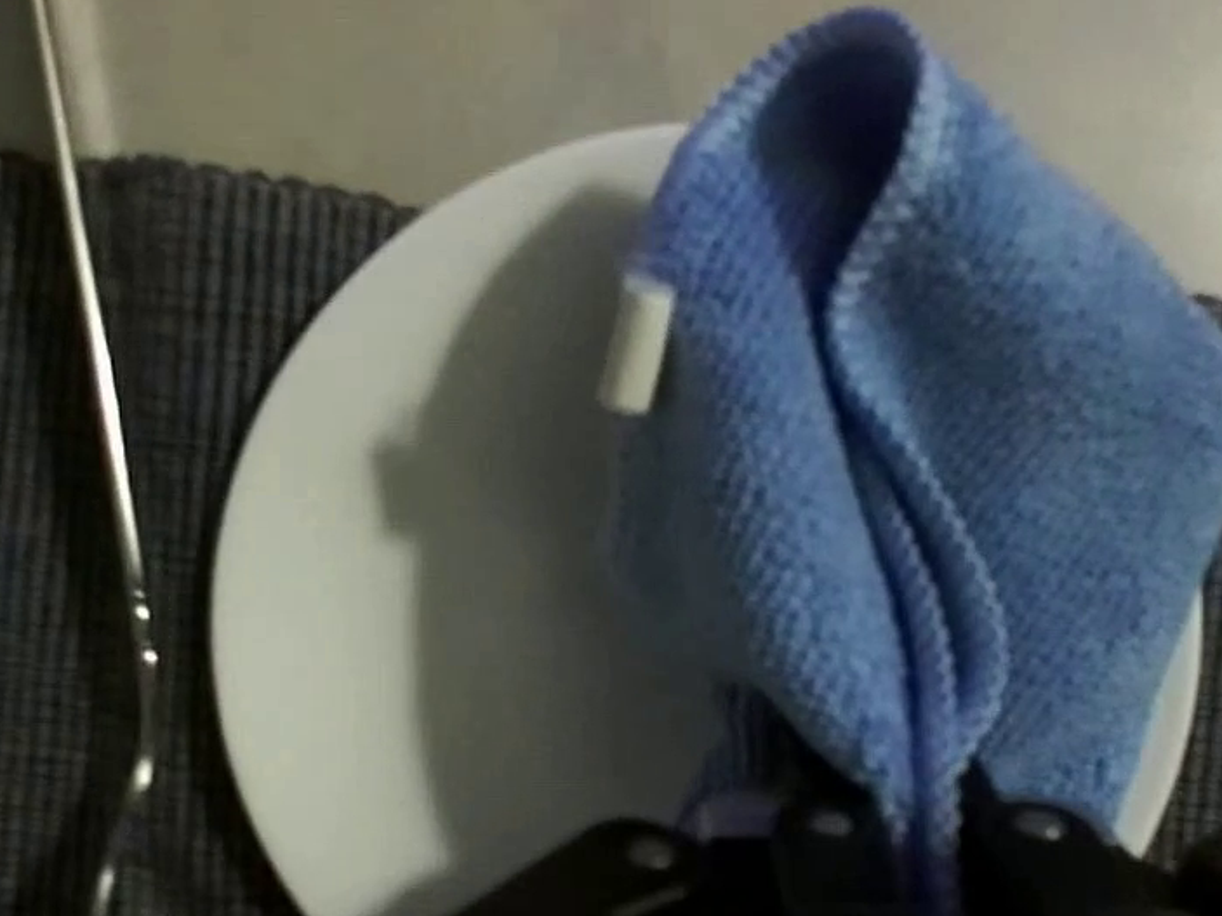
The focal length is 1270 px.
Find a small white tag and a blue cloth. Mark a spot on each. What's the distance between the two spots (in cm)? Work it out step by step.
Small white tag: pixel (645, 296), depth ~ 13.6 cm
Blue cloth: pixel (946, 438), depth ~ 14.3 cm
Offset across the image ~ 3.7 cm
Depth offset = 14.3 - 13.6 = 0.7 cm
Distance = sqrt(offset across the image**2 + depth offset**2) = sqrt(3.7**2 + 0.7**2) = 3.8 cm
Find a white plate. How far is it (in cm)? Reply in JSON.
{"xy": [452, 713], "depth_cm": 18.2}
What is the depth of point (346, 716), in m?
0.18
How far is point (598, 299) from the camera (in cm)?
17.9
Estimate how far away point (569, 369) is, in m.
0.18
